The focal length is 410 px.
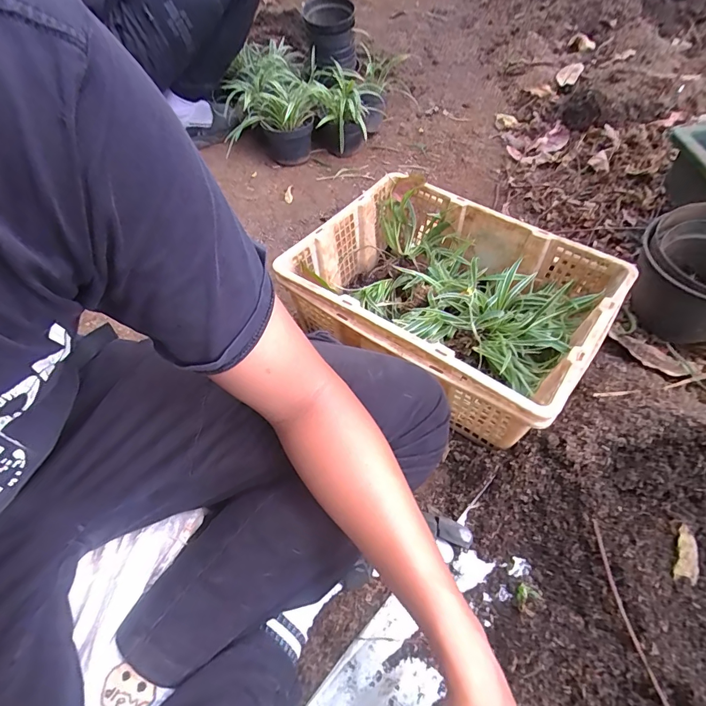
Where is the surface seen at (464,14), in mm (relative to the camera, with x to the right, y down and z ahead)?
(417, -1270, 1520)

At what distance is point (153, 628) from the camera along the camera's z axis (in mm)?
389

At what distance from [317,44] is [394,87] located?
27.8 cm

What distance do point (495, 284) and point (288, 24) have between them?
4.070 ft

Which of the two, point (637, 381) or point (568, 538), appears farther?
point (637, 381)

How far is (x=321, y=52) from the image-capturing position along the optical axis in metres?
1.089

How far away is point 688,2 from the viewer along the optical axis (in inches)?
46.36

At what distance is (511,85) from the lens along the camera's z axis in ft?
4.132

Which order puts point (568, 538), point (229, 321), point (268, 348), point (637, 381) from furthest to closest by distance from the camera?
point (637, 381), point (568, 538), point (268, 348), point (229, 321)

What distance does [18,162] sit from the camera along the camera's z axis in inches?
6.85

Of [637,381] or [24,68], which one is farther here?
[637,381]

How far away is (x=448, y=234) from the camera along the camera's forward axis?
30.48 inches

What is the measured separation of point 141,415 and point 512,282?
2.055 feet

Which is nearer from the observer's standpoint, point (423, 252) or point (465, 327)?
point (465, 327)

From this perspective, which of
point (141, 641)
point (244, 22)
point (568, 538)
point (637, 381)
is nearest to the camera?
point (141, 641)

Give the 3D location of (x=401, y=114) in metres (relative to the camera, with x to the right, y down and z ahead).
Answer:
(0.152, -0.753, 1.278)

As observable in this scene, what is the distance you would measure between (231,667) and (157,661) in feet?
0.226

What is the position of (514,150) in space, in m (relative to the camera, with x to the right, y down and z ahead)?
(0.455, -0.569, 1.142)

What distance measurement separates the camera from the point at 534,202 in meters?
0.985

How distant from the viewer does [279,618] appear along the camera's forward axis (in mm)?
444

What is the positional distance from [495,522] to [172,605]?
42.2 cm

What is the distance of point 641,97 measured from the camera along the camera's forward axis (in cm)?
110.2

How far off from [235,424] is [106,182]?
0.890ft
